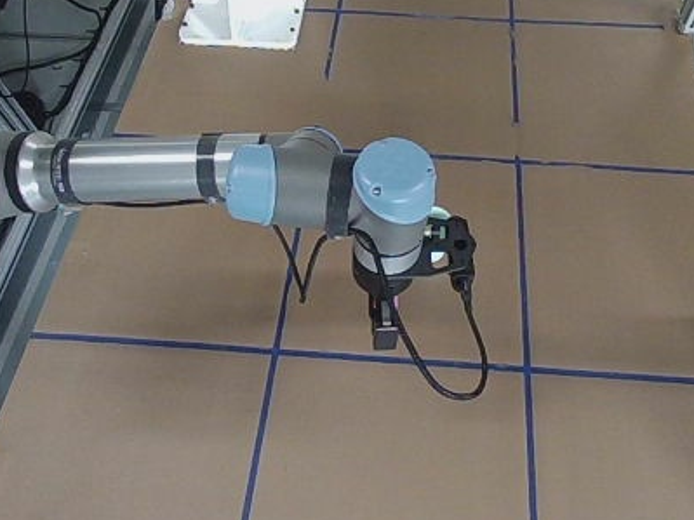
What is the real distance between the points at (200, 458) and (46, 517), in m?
0.21
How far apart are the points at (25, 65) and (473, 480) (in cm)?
219.8
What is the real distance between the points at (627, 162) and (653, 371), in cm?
40.7
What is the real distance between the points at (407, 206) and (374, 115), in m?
0.75
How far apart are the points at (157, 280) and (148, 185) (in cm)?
43.3
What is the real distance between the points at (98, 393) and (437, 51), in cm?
92.2
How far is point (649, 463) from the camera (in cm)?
92.9
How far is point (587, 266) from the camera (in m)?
1.11
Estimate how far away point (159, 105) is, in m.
1.31
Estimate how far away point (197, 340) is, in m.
1.03
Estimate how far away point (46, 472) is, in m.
0.92
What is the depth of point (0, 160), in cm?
70.4
